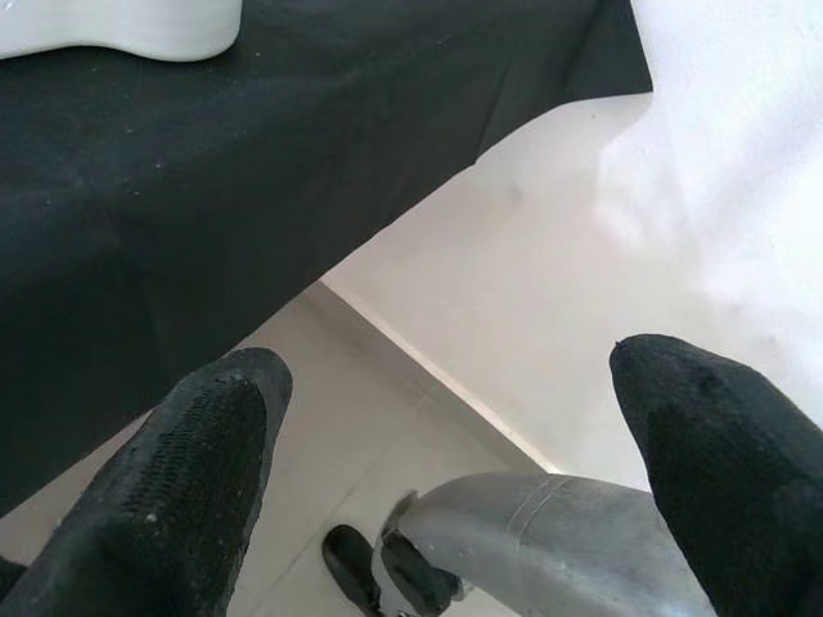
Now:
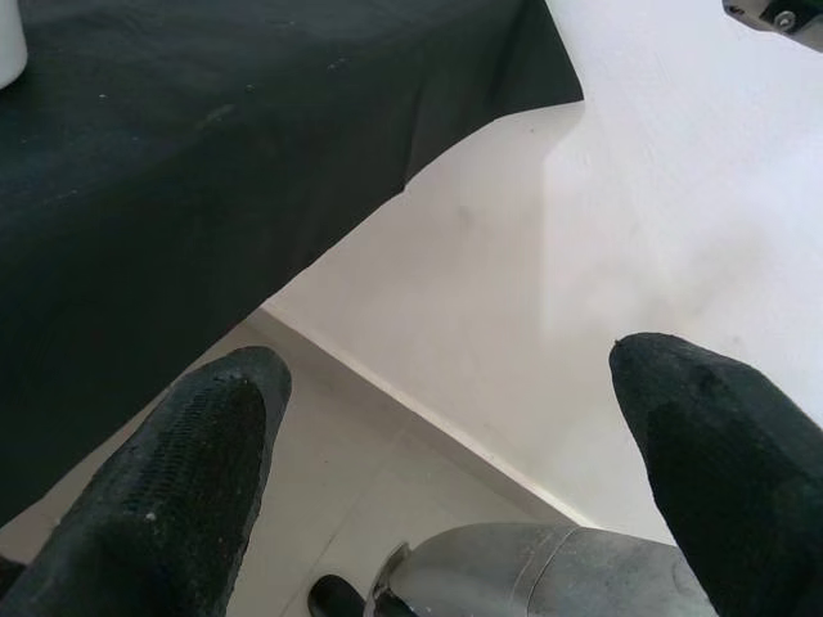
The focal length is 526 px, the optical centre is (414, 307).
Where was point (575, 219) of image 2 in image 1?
[625, 208]
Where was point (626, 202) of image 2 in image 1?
[679, 197]
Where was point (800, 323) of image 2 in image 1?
out of view
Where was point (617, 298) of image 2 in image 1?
[656, 290]
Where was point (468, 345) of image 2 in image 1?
[501, 321]
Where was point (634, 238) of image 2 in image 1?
[682, 233]
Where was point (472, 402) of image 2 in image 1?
[497, 378]
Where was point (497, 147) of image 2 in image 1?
[557, 130]
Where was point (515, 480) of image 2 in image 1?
[529, 456]
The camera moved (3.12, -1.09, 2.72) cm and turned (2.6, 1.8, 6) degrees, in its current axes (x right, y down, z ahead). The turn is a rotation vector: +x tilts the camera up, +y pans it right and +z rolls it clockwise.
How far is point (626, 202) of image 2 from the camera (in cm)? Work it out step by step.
Same point in image 1: (679, 197)
Lens distortion: small
Without the rotation = (679, 197) rotated by (-2.6, -1.8, -6) degrees = (645, 198)
Shift in x = 645 - 626 = 19 px
Pixels from centre = 645 - 414 = 231 px
Depth = (focal length · move right - pixels from centre · move ahead) / shift = (526 · 3.12 - 231 · 2.72) / 19 = (1641.12 - 628.32) / 19 = 1012.8 / 19 = 53.3 cm
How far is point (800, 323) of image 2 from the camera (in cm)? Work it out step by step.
Same point in image 1: out of view, so can't triangulate
Depth by eye ≈ 52.6 cm
